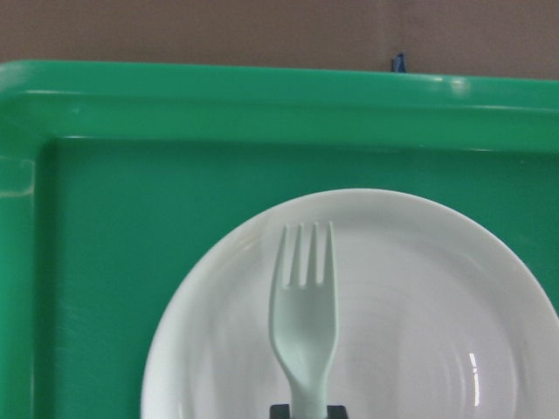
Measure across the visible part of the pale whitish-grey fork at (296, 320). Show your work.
Actual size: about 2.7 cm
Opposite edges: (268, 320), (338, 320)
Size in pixels = 338 - 268 = 70 px
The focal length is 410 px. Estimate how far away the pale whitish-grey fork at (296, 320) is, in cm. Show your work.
Depth = focal length * actual size / size in pixels = 410 * 2.7 / 70 = 15.8 cm
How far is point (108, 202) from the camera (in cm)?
18.9
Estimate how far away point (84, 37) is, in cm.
19.3
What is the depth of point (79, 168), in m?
0.189
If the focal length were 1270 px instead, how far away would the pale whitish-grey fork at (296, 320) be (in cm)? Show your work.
Depth = focal length * actual size / size in pixels = 1270 * 2.7 / 70 = 49.0 cm
